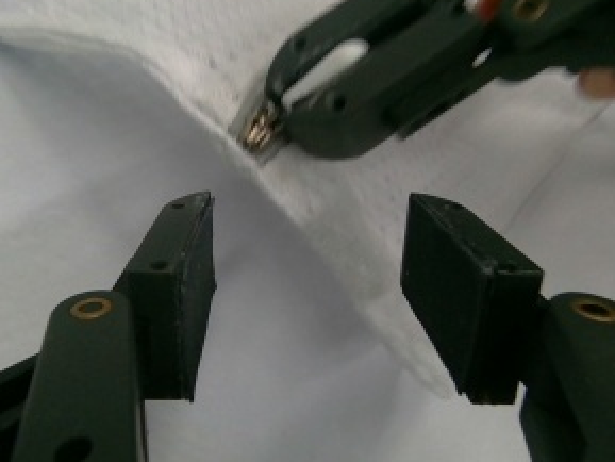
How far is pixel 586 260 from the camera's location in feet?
0.770

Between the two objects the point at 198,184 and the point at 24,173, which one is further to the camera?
the point at 198,184

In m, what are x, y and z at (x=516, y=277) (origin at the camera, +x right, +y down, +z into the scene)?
(0.032, 0.007, 0.074)

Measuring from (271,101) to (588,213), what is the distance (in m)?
0.216

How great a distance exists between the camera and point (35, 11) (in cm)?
14.0

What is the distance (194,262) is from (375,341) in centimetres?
9.4

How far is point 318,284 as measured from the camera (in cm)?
15.8

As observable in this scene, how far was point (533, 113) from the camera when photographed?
25.5cm

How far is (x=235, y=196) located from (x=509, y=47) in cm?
9.3

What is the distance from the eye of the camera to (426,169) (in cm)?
20.1

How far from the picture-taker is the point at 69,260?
0.123m

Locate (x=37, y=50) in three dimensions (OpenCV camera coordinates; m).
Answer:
(-0.086, -0.058, 0.138)

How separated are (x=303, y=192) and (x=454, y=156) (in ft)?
0.289

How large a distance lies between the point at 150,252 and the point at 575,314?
2.61 inches

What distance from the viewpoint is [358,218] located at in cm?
17.2

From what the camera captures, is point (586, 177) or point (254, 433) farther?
point (586, 177)

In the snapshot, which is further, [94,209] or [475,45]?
[94,209]

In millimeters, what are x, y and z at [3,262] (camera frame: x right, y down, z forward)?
(-81, 9, 115)

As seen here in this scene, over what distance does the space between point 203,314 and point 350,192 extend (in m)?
0.094

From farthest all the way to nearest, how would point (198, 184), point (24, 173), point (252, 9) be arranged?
point (252, 9) > point (198, 184) > point (24, 173)

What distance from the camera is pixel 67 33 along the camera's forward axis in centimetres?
14.1

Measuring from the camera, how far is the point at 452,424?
0.165 meters

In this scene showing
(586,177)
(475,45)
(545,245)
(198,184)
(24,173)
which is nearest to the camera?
(475,45)
